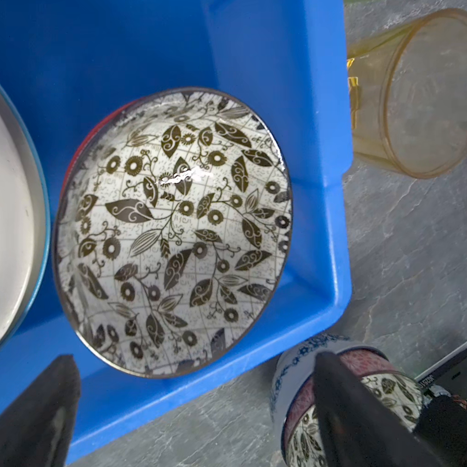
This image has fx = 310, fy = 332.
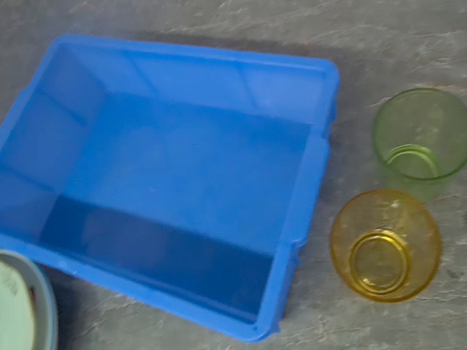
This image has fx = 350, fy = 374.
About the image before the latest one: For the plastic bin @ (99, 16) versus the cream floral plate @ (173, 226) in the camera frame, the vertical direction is up.
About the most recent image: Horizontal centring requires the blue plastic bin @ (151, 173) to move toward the right.
